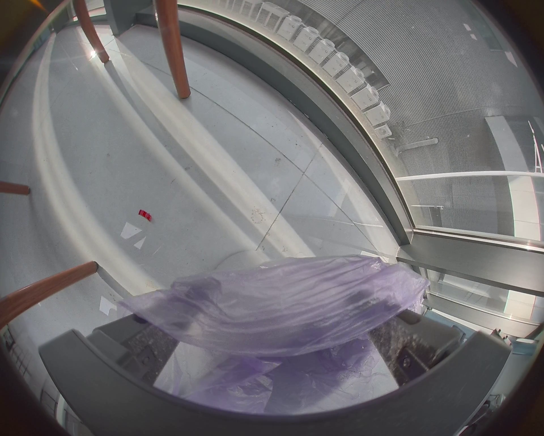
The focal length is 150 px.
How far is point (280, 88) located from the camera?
29.2cm

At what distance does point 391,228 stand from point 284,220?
0.548 metres

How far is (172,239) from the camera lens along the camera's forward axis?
0.250 metres

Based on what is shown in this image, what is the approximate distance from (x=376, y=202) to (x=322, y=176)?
28.3cm

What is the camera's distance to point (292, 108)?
0.327 m

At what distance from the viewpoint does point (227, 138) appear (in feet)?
0.909

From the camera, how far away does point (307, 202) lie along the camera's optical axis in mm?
363

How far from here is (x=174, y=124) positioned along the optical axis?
231 millimetres

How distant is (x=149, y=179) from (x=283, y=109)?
13.50 inches

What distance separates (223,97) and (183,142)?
13.8 cm

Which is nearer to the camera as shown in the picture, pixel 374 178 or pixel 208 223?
pixel 208 223

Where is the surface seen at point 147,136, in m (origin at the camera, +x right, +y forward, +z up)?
(-0.246, 0.213, 0.160)

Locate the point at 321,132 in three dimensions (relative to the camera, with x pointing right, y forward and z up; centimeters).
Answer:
(14.0, 36.5, 23.7)

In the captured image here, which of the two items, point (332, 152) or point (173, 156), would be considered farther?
point (332, 152)

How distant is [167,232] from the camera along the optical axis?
24.6 cm

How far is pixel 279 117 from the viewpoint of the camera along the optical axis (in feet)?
1.043

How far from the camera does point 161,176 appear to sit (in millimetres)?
234

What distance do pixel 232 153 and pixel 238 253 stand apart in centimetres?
20.7

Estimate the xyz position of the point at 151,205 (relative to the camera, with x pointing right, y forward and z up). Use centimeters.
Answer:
(-22.8, 23.1, 2.4)

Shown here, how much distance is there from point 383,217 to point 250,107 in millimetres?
607
